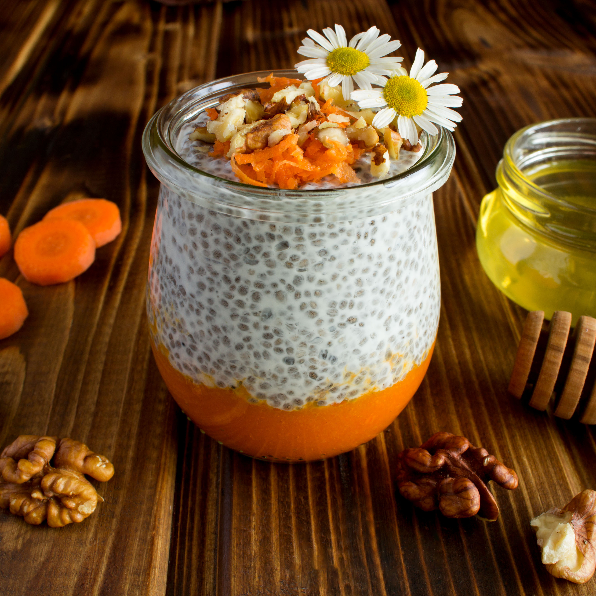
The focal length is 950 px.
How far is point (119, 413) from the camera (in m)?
0.251
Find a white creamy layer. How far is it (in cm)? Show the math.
Location: (295, 300)
Opposite edges: (149, 292), (438, 307)
Span in the image = sqrt((438 - 149)**2 + (307 - 292)**2) = 289 px
Actual span ~ 6.1 cm
Distance = focal length * actual span / span in the image = 950 * 6.1 / 289 = 20.1 cm
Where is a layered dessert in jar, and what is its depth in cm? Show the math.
Location: (292, 263)
Opposite edges: (274, 75), (307, 459)
Span in the image = sqrt((307 - 274)**2 + (459 - 75)**2) = 385 px
Actual span ~ 8.2 cm
Distance = focal length * actual span / span in the image = 950 * 8.2 / 385 = 20.2 cm
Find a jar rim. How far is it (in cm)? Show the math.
Location: (273, 196)
Opposite edges: (142, 146), (436, 189)
Span in the image = sqrt((436 - 142)**2 + (189 - 146)**2) = 297 px
Actual span ~ 6.0 cm
Distance = focal length * actual span / span in the image = 950 * 6.0 / 297 = 19.2 cm
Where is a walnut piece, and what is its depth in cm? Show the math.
Location: (452, 477)
Opposite edges: (398, 466), (515, 487)
Span in the image = sqrt((515 - 398)**2 + (487 - 466)**2) = 119 px
Actual span ~ 2.8 cm
Distance = focal length * actual span / span in the image = 950 * 2.8 / 119 = 22.4 cm
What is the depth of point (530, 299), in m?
0.287
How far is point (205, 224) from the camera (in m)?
0.195
